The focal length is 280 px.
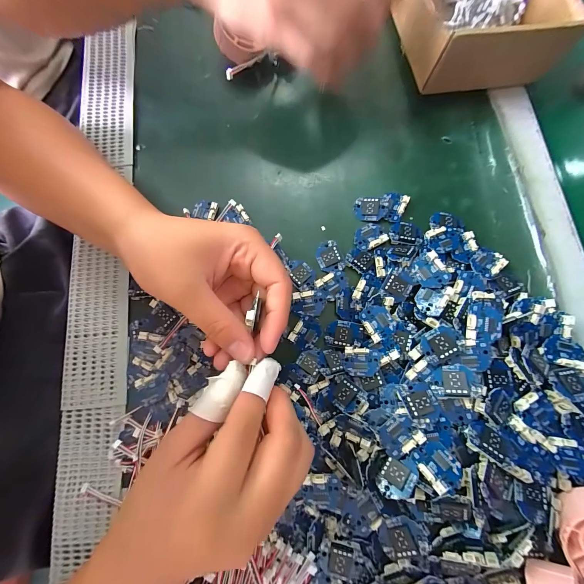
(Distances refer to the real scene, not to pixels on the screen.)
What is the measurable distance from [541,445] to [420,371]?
8.7 centimetres

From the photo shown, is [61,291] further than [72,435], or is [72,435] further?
[61,291]

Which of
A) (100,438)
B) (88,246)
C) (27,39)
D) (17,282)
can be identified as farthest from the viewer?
(27,39)

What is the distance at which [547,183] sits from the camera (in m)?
0.256

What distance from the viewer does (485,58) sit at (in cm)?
24.5

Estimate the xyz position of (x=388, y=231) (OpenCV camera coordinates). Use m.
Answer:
(0.086, -0.054, 0.249)

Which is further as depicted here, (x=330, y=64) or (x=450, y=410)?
(x=330, y=64)

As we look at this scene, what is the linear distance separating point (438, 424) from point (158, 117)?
0.377 m

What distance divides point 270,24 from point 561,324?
310mm

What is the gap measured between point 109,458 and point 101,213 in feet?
0.605

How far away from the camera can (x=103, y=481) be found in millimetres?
213

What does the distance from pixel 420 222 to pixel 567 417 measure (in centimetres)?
17.9

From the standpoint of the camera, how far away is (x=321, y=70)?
0.231 m

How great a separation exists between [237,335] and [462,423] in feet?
0.532

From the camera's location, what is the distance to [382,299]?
225 mm

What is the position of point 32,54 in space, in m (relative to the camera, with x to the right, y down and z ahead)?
(-0.415, -0.380, 0.444)

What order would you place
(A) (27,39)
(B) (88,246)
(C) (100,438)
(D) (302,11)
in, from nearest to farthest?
(D) (302,11), (C) (100,438), (B) (88,246), (A) (27,39)

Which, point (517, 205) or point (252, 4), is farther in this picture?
point (517, 205)

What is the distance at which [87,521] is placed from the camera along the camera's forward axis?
0.678 feet

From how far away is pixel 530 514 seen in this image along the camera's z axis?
0.174 meters

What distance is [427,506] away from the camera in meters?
0.183

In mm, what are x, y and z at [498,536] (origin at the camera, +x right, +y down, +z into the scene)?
(131, 154, 176)

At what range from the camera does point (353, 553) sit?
0.611 feet
